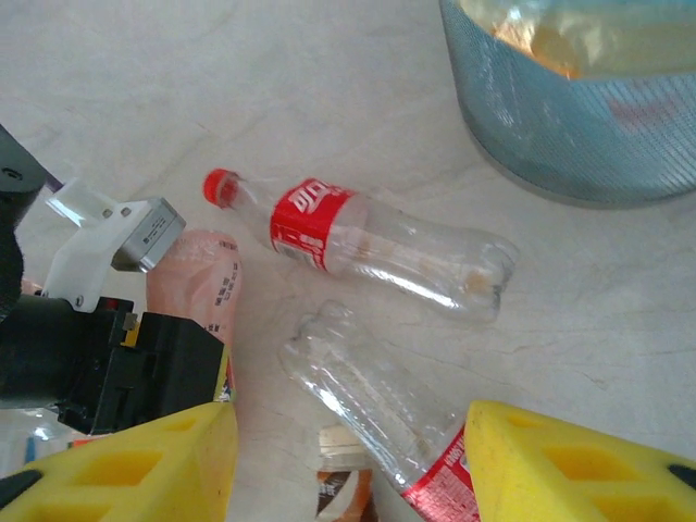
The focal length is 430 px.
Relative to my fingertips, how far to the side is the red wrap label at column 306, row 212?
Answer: 2.7 cm to the left.
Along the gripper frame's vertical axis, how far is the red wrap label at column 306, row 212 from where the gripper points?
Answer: 2.5 cm down.
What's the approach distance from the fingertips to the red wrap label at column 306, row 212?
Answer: ~20.7 cm.
